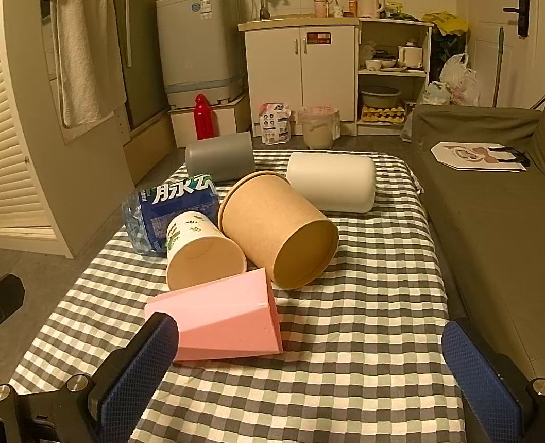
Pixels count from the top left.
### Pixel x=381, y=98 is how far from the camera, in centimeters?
191 cm

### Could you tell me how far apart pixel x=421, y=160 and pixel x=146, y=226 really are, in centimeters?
98 cm

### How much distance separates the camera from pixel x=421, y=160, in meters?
1.02 m

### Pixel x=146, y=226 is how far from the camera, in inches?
13 in

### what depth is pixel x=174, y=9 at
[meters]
1.61 m

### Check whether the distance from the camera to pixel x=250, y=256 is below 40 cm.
Yes

